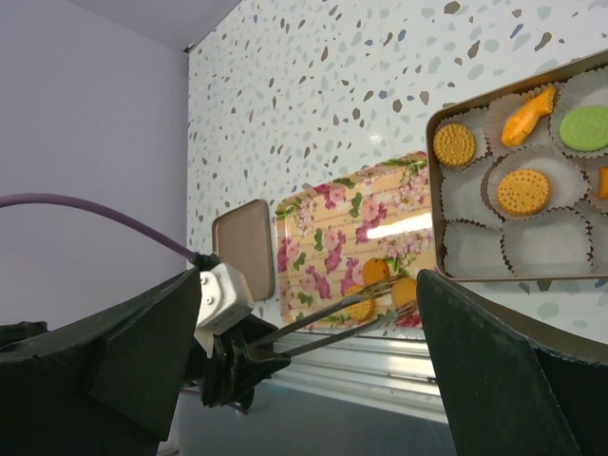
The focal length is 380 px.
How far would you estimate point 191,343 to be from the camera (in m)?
0.14

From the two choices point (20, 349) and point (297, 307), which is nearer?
point (20, 349)

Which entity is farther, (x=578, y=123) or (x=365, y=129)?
(x=365, y=129)

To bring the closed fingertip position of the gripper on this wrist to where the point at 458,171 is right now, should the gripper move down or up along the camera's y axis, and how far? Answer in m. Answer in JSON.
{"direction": "up", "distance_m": 0.088}

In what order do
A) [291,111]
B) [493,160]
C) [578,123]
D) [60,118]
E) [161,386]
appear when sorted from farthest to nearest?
[60,118]
[291,111]
[493,160]
[578,123]
[161,386]

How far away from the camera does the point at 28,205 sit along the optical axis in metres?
0.74

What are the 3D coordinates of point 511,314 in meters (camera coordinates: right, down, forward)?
(0.052, 0.021, 0.095)

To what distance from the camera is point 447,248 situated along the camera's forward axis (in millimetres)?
413

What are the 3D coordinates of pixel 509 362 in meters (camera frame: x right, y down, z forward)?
(0.043, 0.028, 0.079)

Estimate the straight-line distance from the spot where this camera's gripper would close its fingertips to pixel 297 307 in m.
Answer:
0.47

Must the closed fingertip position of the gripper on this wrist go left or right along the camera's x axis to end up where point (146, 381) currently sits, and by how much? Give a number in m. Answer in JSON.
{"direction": "left", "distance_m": 0.044}

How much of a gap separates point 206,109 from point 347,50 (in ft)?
1.44

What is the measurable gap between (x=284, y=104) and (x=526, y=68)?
406mm

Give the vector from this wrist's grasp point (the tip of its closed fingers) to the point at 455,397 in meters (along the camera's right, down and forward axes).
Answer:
(0.044, 0.030, -0.040)

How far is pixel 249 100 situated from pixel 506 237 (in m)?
0.58

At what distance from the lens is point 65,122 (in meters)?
0.81

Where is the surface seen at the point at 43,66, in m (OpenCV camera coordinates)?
(-0.579, -0.360, 0.796)

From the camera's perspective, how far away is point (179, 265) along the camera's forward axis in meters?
0.95

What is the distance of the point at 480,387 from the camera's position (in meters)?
0.09

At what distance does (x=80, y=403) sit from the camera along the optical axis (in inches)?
2.85

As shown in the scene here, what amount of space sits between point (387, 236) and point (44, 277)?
692 millimetres

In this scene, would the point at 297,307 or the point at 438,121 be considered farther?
the point at 297,307

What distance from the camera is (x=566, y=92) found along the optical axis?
1.133ft

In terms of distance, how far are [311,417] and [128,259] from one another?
56.5 centimetres

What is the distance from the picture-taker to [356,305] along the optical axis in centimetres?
51.0

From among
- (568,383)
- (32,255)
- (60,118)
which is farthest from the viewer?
(60,118)

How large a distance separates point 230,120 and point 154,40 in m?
0.41
